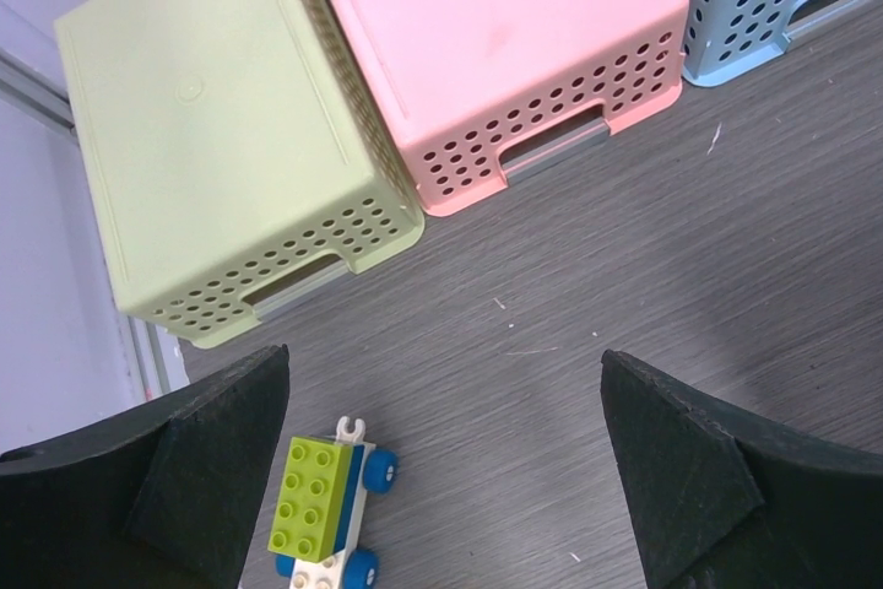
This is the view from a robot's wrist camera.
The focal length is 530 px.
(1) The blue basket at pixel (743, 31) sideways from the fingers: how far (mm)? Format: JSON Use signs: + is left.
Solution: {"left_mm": -193}
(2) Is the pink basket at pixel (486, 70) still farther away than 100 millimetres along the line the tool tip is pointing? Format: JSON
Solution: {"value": true}
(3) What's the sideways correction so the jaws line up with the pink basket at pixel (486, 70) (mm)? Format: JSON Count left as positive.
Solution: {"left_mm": -23}
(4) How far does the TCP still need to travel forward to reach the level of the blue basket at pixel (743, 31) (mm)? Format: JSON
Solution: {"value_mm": 270}
